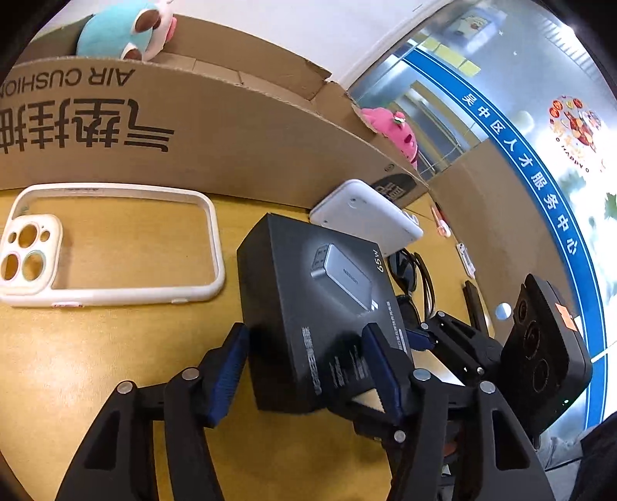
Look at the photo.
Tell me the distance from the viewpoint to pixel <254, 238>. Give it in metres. 0.118
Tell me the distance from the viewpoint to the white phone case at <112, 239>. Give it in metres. 0.100
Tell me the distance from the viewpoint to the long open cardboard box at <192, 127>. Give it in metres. 0.111
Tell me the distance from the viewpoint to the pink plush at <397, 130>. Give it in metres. 0.464
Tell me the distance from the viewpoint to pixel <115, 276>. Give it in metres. 0.094
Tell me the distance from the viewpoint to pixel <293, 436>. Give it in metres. 0.112
